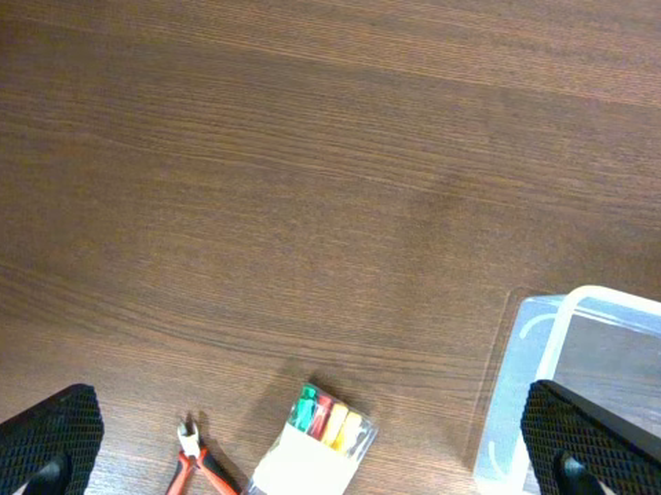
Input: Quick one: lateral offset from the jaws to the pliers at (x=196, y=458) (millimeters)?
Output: Left: 99 mm.
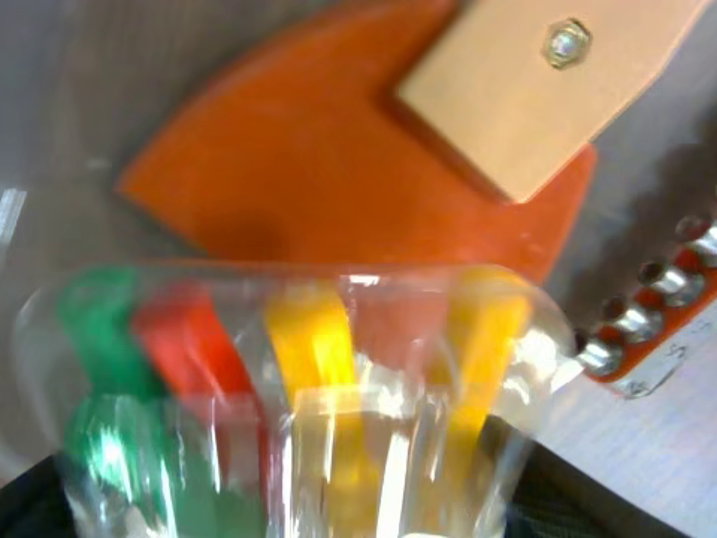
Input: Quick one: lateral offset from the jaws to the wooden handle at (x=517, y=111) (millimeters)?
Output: Right: 39 mm.
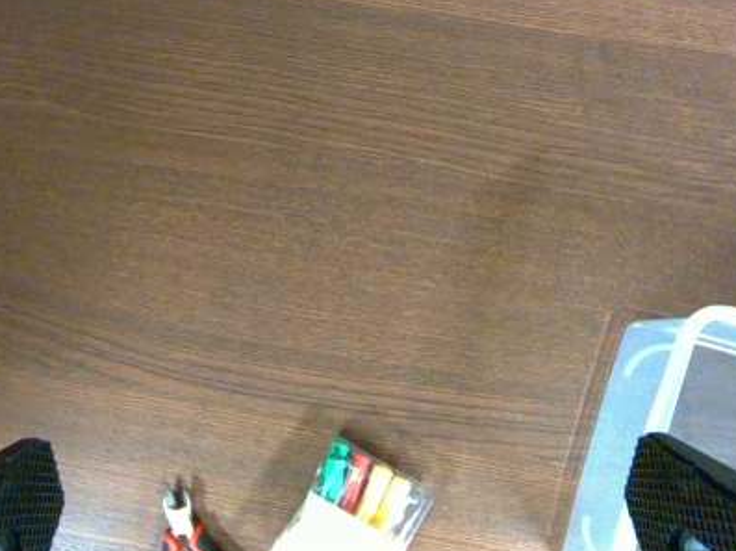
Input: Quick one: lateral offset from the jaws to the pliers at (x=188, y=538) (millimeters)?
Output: Left: 99 mm.
